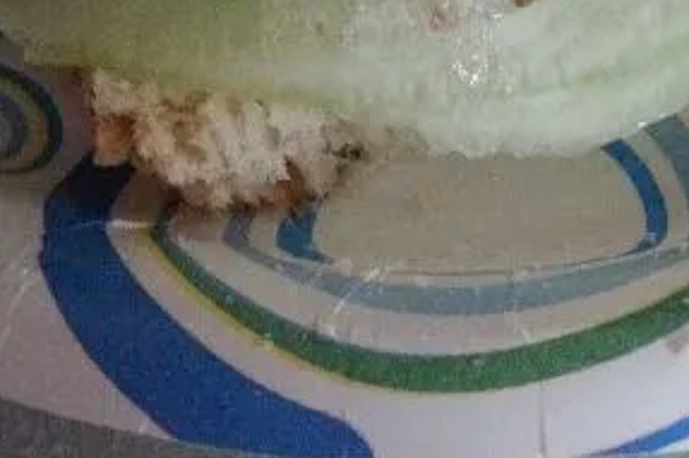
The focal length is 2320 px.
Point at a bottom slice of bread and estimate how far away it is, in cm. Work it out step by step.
Pixel: (219, 145)
Edges: (92, 116), (342, 169)
Size in the image = sqrt((342 - 92)**2 + (169 - 116)**2) = 256 px
Real size ~ 2.0 cm
Distance = focal length * real size / size in the image = 2320 * 2.0 / 256 = 18.1 cm
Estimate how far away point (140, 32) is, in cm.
18.1
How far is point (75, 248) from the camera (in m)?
0.17
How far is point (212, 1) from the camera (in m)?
0.18
